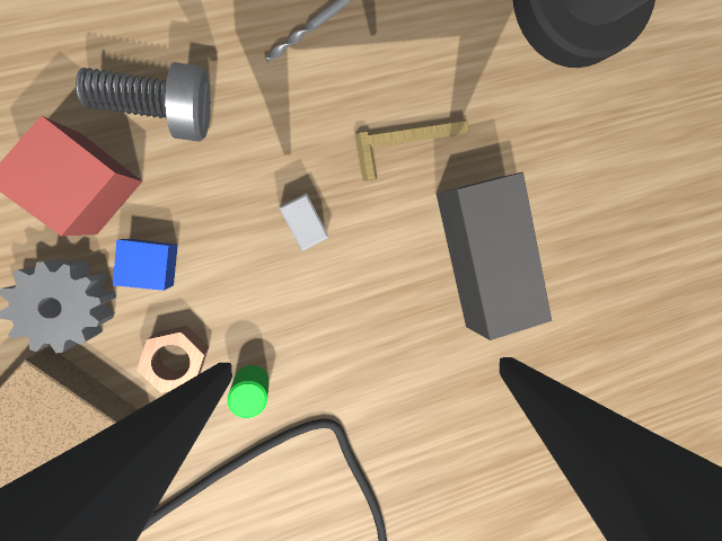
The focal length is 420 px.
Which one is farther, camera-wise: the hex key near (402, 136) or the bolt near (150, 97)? The hex key
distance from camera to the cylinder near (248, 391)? 23.7 centimeters
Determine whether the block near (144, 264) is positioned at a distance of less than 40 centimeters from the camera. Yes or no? Yes
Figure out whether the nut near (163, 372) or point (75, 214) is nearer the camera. Point (75, 214)
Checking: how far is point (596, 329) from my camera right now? 30.6 centimeters
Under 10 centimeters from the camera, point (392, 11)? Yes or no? No
